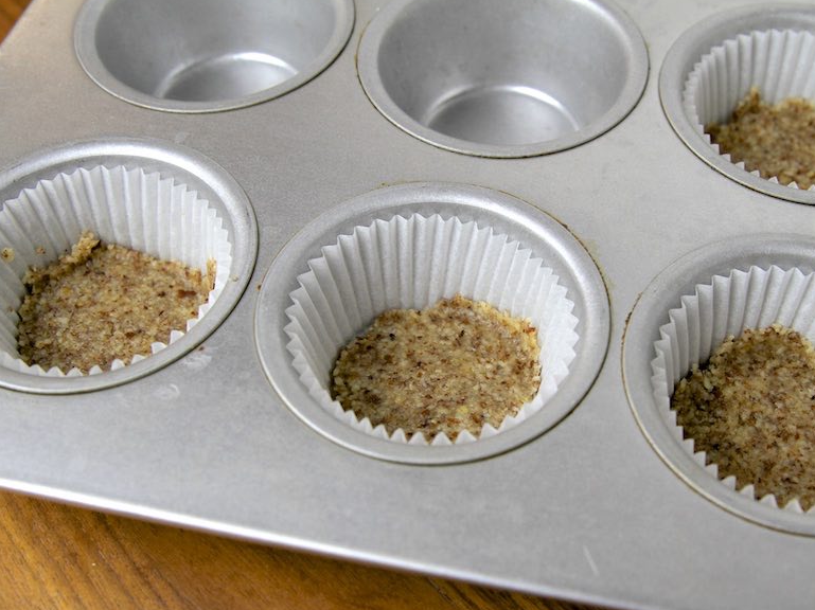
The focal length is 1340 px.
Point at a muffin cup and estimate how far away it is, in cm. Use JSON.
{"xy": [420, 275], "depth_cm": 30.9}
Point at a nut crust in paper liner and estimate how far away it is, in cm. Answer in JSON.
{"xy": [420, 284], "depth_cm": 31.2}
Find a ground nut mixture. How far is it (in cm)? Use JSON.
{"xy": [782, 420], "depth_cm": 29.2}
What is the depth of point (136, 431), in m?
0.268
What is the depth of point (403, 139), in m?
0.312
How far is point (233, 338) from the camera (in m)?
0.280
